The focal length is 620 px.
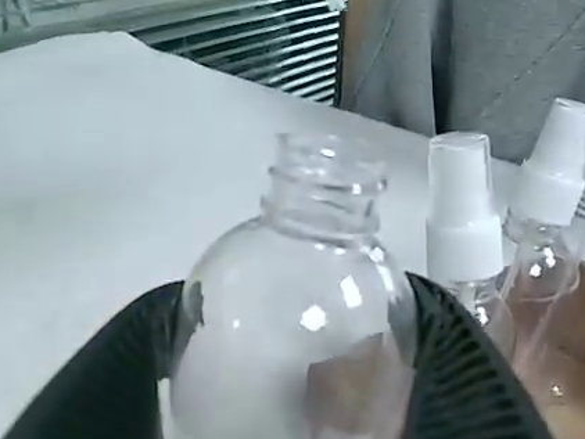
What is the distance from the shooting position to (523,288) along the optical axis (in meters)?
0.229

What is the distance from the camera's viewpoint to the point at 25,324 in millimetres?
322

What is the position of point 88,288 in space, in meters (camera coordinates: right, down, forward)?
(-0.111, 0.038, 0.347)

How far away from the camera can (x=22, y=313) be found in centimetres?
32.9

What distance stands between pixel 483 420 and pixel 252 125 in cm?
47.0

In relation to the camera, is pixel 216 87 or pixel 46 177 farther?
pixel 216 87

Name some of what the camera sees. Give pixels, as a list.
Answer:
- open-necked bottle (283, 352)

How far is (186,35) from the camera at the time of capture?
2.885ft

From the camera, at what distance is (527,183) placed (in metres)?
0.207

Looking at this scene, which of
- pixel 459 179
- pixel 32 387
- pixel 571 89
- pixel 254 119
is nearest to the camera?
pixel 459 179

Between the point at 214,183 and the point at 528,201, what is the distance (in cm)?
28.1

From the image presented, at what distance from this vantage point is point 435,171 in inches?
6.80

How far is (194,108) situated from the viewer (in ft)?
1.859

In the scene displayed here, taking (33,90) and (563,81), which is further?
(33,90)

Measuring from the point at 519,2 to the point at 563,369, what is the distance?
0.260 meters

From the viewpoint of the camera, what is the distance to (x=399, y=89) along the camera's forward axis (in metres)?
0.531

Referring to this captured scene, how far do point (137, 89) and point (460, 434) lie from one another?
56.4 centimetres

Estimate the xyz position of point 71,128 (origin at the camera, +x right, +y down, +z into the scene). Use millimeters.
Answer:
(-181, -75, 520)
